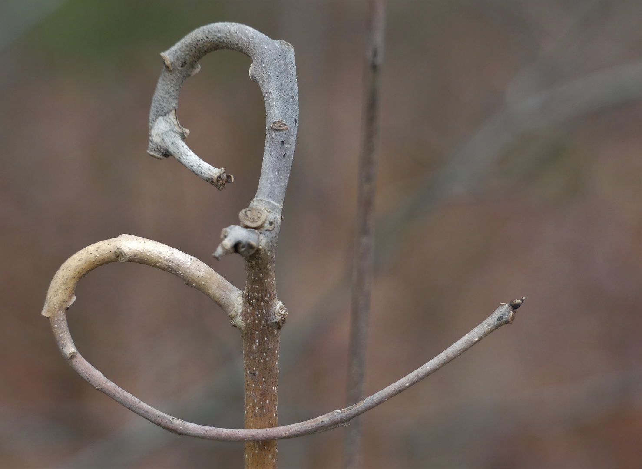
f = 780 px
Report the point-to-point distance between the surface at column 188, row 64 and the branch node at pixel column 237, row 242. 7.3cm
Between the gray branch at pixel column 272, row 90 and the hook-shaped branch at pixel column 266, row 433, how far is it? 9.9cm
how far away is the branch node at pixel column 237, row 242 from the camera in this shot 19.9cm
